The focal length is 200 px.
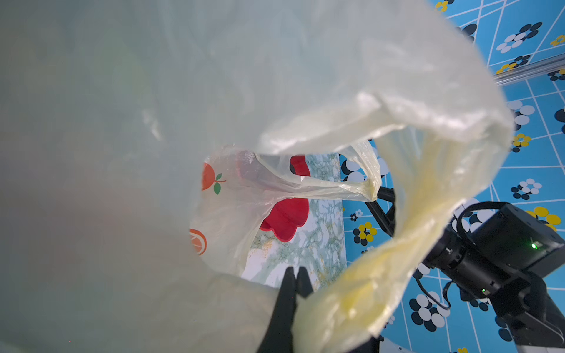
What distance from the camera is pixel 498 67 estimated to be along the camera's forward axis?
691 millimetres

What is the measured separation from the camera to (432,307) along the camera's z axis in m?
0.655

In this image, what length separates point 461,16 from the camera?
544 mm

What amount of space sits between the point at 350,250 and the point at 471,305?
0.385 metres

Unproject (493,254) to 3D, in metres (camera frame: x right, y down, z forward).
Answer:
(0.255, 0.108, 0.252)

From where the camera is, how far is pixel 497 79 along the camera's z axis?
71.6 cm

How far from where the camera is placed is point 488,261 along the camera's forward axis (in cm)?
26.2

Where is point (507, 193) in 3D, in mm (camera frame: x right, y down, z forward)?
(683, 89, 633)

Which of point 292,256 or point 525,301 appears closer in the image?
point 525,301

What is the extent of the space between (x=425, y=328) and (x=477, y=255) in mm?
575

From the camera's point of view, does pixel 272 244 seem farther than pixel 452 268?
Yes

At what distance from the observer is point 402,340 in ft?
2.199

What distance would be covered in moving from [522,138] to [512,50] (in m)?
0.271

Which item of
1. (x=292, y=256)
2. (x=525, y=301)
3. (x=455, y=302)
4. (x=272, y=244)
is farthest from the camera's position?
(x=455, y=302)

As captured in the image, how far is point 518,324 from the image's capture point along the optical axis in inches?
9.63

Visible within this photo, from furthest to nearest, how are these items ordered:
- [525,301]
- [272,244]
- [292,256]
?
[292,256]
[272,244]
[525,301]

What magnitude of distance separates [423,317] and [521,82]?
840mm

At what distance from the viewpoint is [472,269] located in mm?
265

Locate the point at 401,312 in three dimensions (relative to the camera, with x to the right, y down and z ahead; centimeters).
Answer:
(37.5, 48.7, 69.4)

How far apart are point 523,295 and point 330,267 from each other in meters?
0.477

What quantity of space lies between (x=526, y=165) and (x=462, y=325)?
0.514 metres

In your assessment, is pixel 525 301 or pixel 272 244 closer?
pixel 525 301

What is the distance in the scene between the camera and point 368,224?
0.824 m
